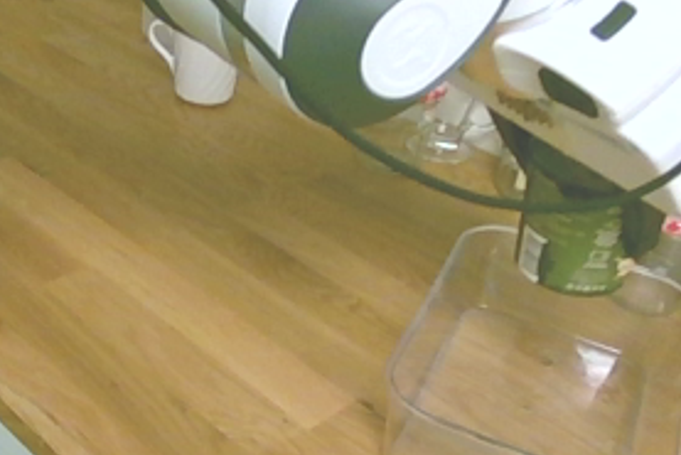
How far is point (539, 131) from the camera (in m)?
0.531
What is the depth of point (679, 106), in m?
0.428
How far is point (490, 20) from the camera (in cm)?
38.8
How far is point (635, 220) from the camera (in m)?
0.534
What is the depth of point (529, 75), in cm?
44.3
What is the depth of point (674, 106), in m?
0.428
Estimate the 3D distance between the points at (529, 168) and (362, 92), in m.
0.266
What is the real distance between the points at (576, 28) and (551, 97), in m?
0.032
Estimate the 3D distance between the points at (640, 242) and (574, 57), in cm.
17.4
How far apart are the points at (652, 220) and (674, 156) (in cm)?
11.8
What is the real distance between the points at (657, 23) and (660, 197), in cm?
9.0
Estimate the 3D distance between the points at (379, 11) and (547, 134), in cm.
20.6
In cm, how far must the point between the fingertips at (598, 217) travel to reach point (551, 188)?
3.7
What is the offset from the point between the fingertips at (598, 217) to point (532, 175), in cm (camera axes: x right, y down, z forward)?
-4.0, -2.7, 0.5
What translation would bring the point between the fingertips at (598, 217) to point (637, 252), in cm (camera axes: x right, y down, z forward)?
0.6, 2.5, -4.3
